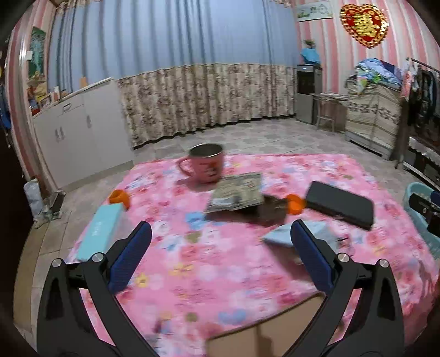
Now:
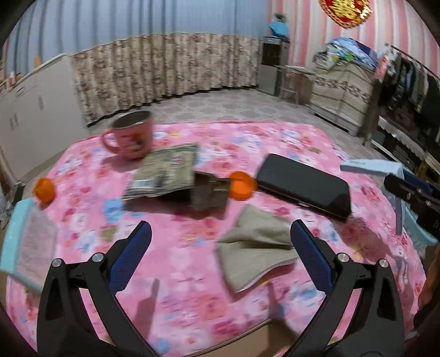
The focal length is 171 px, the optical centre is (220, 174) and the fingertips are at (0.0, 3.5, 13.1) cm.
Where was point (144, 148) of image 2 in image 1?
[216, 175]
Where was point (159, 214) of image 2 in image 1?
[236, 223]
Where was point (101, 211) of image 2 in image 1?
[184, 220]
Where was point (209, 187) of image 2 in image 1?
[272, 205]
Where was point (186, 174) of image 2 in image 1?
[256, 195]
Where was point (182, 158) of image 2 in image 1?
[250, 183]
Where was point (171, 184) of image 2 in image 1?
[245, 202]
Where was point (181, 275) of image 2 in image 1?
[255, 263]
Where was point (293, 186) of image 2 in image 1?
[331, 204]
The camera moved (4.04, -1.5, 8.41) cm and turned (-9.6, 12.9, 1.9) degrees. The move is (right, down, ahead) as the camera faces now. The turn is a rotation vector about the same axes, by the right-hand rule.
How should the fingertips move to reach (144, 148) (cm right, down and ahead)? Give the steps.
In image 1: (216, 175)
Lens distortion: too large to triangulate
Depth by eye ~ 26.6 cm
Right of the camera ~ -12.8 cm
Down from the camera ~ -4.4 cm
From the fingertips = (right, down, depth) - fingertips = (-12.8, -4.4, 26.6) - (0.0, 3.5, 13.1) = (-12.8, -7.9, 13.5) cm
Would the fingertips close on that exact spot? no
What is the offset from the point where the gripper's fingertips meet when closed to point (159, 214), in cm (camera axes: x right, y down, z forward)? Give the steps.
In image 1: (236, 223)
Lens distortion: too large to triangulate
Depth by eye ~ 19.5 cm
Right of the camera ~ -7.3 cm
Down from the camera ~ 4.9 cm
From the fingertips = (right, down, depth) - fingertips = (-7.3, 4.9, 19.5) - (0.0, 3.5, 13.1) = (-7.3, 1.4, 6.4) cm
Would the fingertips close on that exact spot? no
